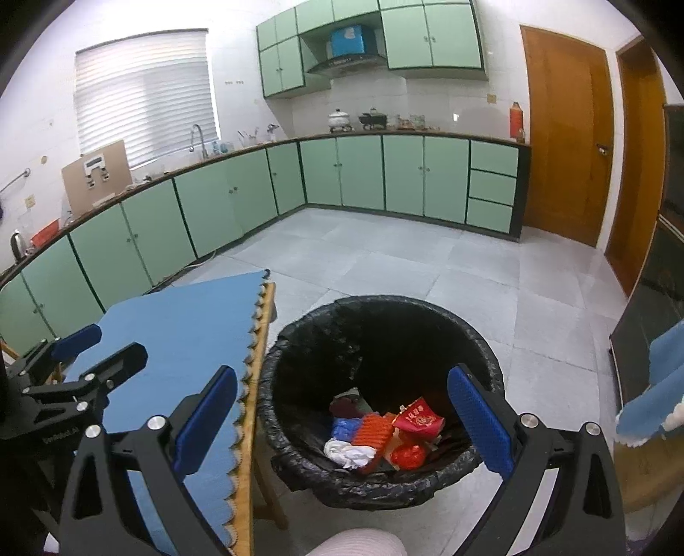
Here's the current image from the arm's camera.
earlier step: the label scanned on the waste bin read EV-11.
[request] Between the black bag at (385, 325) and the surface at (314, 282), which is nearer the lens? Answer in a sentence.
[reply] Comparing the surface at (314, 282) and the black bag at (385, 325), the smaller distance from the camera belongs to the black bag at (385, 325).
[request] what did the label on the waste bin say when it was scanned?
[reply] the label on the waste bin read EV-11.
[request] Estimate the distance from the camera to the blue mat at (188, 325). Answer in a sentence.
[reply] Relative to the camera, the blue mat at (188, 325) sits at a depth of 1.5 ft.
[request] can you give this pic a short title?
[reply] robot gripper in a green kitchen
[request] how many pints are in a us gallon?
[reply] 8 pints
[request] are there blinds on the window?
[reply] yes, white blinds cover the window.
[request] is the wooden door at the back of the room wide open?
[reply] no, it's shut
